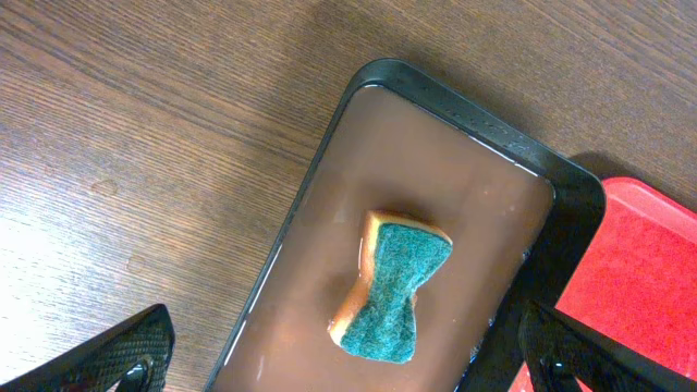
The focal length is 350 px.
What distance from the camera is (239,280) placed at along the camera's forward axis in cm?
23.4

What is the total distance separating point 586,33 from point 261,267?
0.933 feet

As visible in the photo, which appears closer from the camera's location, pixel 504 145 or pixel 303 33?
pixel 303 33

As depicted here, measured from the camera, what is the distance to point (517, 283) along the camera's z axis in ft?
0.85

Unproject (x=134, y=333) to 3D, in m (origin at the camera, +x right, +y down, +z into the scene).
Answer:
(-0.049, 0.031, 0.079)

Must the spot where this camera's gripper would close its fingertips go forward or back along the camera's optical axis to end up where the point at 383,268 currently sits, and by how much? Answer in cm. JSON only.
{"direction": "forward", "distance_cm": 12.7}

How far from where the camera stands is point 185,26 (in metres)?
0.21

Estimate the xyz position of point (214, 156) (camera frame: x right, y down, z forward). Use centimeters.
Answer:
(-8.5, -2.5, 22.0)

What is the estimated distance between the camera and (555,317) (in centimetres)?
8.1

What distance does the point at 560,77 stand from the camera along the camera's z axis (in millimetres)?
255

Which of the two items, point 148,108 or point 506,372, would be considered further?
point 506,372

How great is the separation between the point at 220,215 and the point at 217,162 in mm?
33

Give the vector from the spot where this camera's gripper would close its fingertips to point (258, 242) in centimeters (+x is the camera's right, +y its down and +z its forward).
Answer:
(-6.0, -0.4, 13.8)

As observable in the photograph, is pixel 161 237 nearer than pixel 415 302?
Yes

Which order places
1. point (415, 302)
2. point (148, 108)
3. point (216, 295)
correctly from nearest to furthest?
point (148, 108), point (216, 295), point (415, 302)

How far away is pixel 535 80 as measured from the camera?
25.2 centimetres

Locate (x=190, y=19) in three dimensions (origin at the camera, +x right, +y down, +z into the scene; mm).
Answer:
(-95, -105, 207)

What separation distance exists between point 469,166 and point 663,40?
18.3 cm

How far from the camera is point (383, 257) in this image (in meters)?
0.22

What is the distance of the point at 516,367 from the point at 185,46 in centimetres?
29.3

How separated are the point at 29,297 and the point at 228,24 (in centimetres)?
20.5

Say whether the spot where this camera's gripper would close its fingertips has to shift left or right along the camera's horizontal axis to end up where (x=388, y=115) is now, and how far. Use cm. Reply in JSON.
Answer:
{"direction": "right", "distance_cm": 2.6}

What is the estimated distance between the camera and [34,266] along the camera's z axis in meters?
0.21

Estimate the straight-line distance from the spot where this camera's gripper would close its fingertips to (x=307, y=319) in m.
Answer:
0.16

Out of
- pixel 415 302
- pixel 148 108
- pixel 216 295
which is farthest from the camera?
pixel 415 302

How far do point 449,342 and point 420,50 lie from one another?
212mm

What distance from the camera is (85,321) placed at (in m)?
0.22
